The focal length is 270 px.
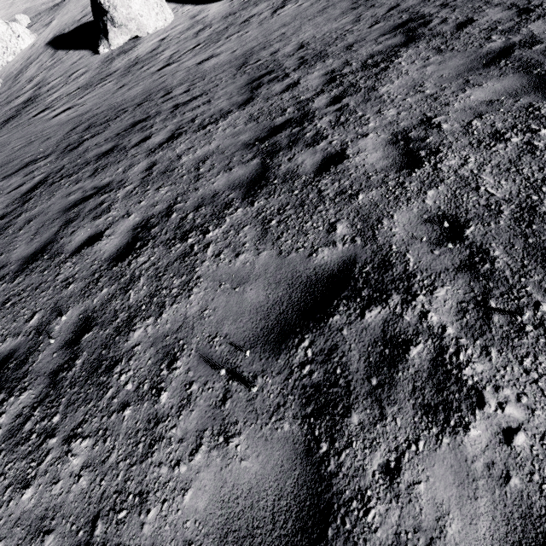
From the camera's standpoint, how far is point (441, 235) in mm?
2559

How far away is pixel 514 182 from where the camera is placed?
2.73 metres

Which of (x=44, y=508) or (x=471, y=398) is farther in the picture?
(x=44, y=508)

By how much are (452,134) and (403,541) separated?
165 inches

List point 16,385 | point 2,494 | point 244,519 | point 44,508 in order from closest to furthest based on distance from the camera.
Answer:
point 244,519 < point 44,508 < point 2,494 < point 16,385

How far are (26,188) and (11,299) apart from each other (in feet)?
17.3

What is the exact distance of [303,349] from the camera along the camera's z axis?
7.36ft

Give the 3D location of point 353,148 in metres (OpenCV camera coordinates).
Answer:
(1.19, -1.85, 4.04)

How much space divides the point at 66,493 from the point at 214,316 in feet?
5.66

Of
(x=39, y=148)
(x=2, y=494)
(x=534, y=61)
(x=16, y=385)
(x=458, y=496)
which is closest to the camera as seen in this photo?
(x=458, y=496)

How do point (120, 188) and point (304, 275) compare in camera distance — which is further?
point (120, 188)

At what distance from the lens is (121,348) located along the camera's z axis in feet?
9.30

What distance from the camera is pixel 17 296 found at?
4.12 meters

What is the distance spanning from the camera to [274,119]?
574cm

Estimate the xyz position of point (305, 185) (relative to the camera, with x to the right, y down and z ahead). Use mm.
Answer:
(454, -1209, 3773)

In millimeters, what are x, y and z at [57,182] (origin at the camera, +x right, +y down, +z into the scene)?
(-5647, -2382, 7156)

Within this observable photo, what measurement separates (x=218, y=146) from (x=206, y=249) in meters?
3.17

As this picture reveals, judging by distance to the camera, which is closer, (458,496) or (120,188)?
(458,496)

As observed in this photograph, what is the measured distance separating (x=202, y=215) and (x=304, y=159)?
179cm

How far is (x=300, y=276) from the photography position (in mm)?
2740

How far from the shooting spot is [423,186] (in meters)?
3.06

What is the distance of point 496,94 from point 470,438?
469 centimetres

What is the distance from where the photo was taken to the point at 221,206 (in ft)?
13.4
